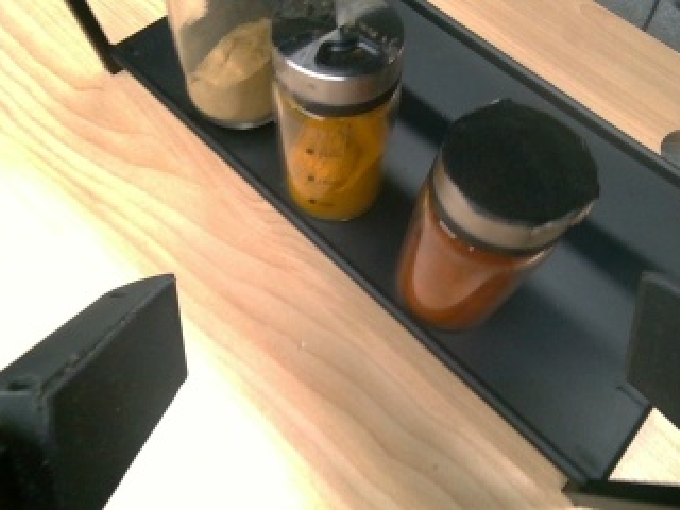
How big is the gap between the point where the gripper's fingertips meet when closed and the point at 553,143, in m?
0.092

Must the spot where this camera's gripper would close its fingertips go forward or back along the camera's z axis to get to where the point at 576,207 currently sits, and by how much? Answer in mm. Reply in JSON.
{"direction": "forward", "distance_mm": 38}

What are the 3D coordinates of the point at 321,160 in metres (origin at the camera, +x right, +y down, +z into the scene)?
(-0.008, -0.044, 0.215)

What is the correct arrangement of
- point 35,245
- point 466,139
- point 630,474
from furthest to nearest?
point 35,245 → point 630,474 → point 466,139

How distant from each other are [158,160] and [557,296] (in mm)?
254

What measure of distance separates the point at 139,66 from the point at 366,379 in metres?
0.257

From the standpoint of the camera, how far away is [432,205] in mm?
172

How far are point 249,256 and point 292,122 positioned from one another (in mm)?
95

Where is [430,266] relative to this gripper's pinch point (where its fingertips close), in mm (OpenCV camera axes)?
(25, -2, 83)

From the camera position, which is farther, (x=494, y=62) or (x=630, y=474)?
(x=494, y=62)

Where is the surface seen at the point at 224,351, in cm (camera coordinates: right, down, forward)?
(-6.1, 5.1, 24.6)

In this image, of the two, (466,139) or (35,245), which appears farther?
(35,245)

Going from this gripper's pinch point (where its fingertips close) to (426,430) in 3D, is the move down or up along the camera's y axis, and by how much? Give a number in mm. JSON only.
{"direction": "down", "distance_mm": 82}

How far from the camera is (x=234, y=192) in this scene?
0.948 ft

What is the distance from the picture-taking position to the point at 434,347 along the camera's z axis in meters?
0.237

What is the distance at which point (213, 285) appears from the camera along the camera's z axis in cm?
26.2

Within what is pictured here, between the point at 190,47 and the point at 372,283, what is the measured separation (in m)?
0.157

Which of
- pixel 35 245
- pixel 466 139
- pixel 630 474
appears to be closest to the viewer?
pixel 466 139

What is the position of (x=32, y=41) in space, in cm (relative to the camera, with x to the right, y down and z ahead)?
(-22.1, -15.4, 34.0)

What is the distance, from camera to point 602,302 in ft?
0.817

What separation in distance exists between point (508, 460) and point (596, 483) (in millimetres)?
41

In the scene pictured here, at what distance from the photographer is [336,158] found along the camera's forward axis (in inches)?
8.40

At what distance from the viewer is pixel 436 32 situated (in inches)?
13.43

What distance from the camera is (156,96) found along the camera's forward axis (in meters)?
0.310

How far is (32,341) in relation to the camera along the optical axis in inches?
9.76

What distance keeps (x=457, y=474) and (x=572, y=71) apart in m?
0.295

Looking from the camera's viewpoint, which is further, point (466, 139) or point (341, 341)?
point (341, 341)
